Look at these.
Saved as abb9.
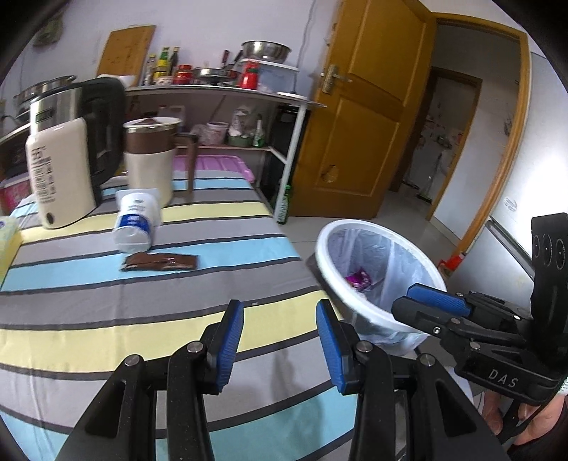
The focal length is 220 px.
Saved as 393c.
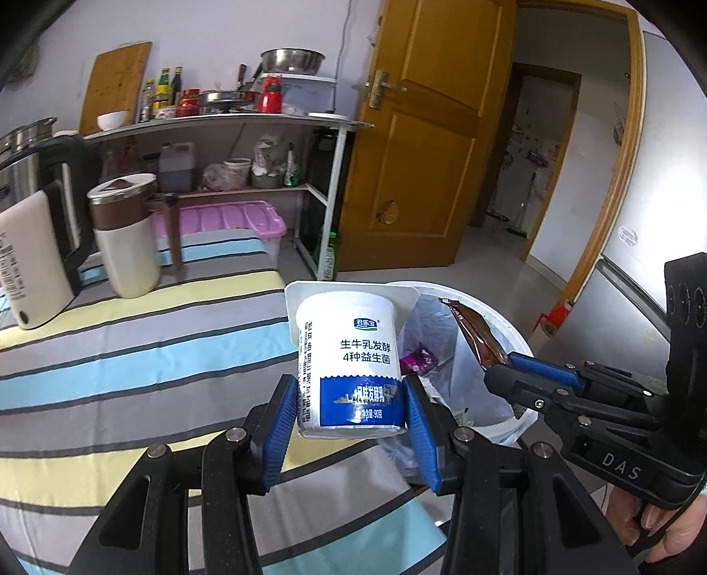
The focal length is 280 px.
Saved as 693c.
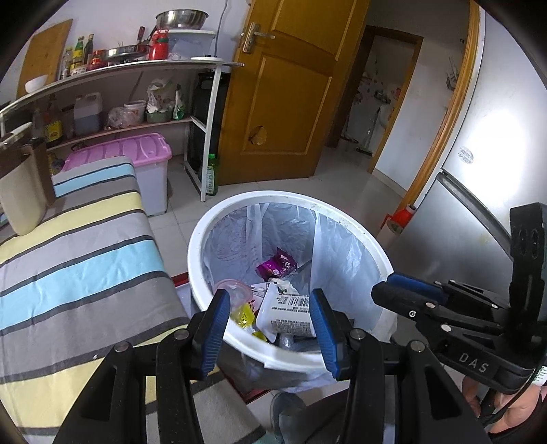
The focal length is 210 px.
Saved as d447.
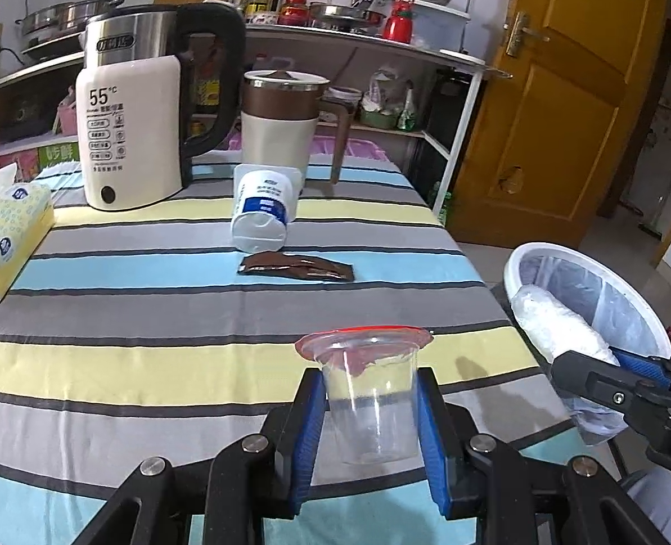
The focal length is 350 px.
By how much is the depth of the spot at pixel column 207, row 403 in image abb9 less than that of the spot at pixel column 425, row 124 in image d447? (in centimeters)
115.6 cm
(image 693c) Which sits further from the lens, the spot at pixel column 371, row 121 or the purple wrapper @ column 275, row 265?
the spot at pixel column 371, row 121
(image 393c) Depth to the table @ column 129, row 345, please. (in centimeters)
around 20.6 cm
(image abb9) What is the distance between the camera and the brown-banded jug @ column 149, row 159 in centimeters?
around 24.1 cm
